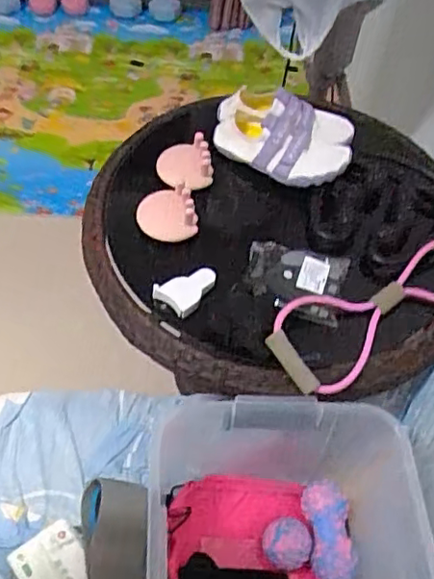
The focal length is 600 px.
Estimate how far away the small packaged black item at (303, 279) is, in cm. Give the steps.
Edge pixels: (245, 271), (339, 293)
Physical size ~ 14.2 cm
Apparent size = sqrt((339 - 245)**2 + (293 - 271)**2) = 97 px
Depth = focal length * physical size / apparent size = 600 * 14.2 / 97 = 87.8 cm
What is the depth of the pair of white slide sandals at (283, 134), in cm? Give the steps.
Edge pixels: (218, 104), (348, 164)
Physical size ~ 24.5 cm
Apparent size = sqrt((348 - 218)**2 + (164 - 104)**2) = 143 px
Depth = focal length * physical size / apparent size = 600 * 24.5 / 143 = 102.8 cm
